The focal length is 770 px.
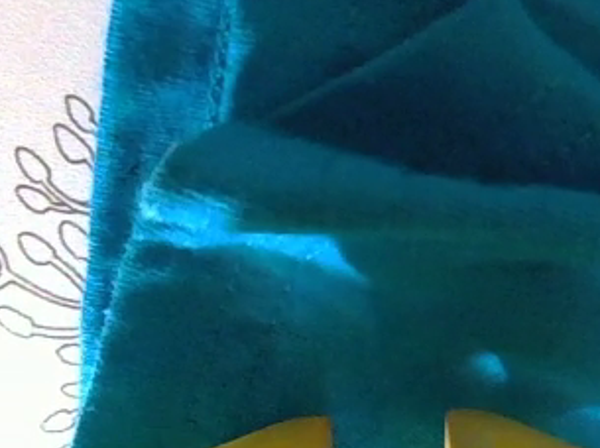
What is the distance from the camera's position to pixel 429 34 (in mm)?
81

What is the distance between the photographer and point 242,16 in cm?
8.3

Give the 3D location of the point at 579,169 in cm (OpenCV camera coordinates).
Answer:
(3.2, -0.6, 8.6)

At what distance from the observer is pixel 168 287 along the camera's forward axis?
0.304ft

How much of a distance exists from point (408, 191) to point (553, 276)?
2.1cm

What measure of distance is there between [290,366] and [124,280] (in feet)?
0.073

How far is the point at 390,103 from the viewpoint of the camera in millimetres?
85

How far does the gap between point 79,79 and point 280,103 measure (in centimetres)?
2.3

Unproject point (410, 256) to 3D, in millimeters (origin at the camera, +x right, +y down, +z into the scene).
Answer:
(13, 4, 87)

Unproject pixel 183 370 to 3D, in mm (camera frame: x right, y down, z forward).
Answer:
(-14, 18, 96)

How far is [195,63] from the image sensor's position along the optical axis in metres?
0.087

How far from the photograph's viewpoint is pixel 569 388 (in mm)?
93

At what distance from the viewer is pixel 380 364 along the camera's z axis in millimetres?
95

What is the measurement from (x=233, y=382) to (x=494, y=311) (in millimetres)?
33

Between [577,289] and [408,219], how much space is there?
23 millimetres

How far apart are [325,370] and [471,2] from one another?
0.047 metres

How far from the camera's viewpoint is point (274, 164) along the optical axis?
0.083 meters

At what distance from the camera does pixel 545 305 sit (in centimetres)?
9.0
